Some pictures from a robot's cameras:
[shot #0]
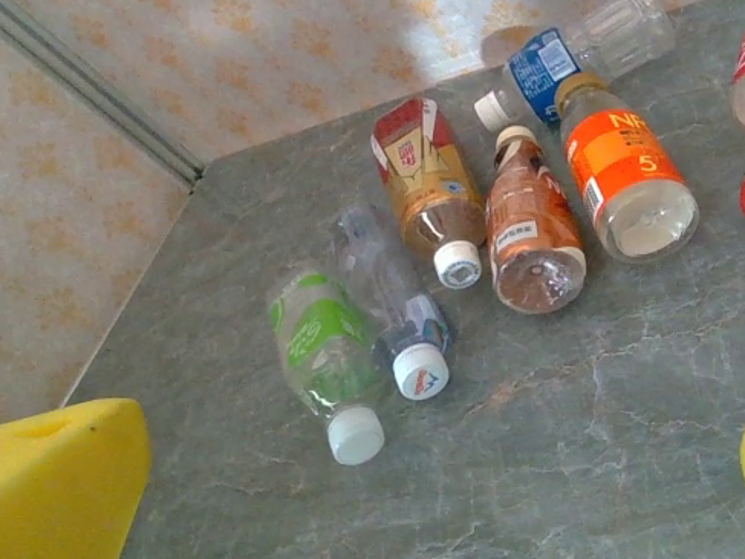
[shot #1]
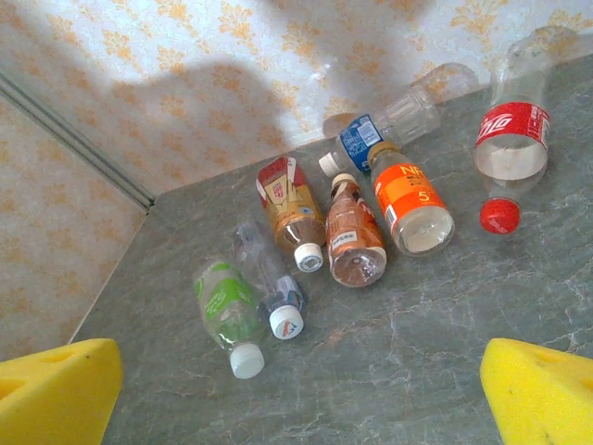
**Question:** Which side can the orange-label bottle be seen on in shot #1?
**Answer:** right

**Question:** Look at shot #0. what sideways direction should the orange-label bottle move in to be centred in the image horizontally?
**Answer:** left

